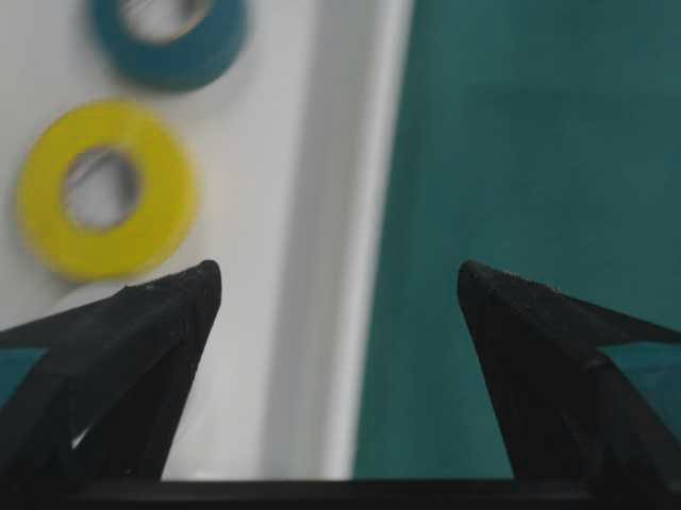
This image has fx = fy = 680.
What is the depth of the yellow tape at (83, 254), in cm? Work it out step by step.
Actual span ≈ 7.8 cm
Edge pixels: (43, 256), (168, 132)
Span in the image = √((168 − 43)² + (256 − 132)²) = 176 px
Distance = focal length × actual span ÷ span in the image = 680 × 7.8 ÷ 176 = 30.1 cm
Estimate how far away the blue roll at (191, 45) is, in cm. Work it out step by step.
Actual span ≈ 6.3 cm
Edge pixels: (103, 45), (242, 45)
Span in the image = 242 − 103 = 139 px
Distance = focal length × actual span ÷ span in the image = 680 × 6.3 ÷ 139 = 30.8 cm
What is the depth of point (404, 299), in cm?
30.5
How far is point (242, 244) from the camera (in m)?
0.313
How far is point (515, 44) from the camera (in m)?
0.314
